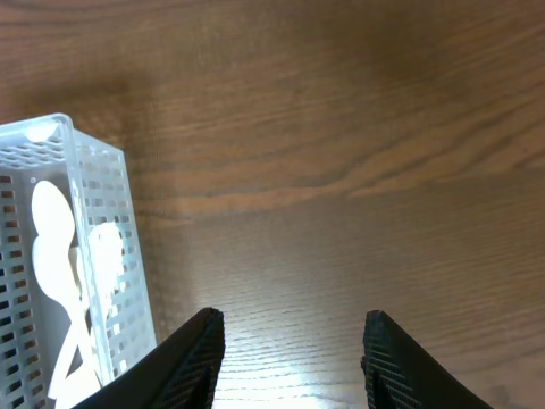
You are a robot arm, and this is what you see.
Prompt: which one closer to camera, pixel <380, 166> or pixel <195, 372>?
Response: pixel <195, 372>

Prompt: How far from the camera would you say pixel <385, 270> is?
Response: about 0.317 meters

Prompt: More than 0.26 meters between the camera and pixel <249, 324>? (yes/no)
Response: yes

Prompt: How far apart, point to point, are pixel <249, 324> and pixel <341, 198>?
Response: about 0.139 meters

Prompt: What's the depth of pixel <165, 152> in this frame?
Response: about 0.340 meters

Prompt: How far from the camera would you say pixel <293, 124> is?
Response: about 0.326 meters

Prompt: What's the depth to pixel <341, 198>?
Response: about 0.321 meters

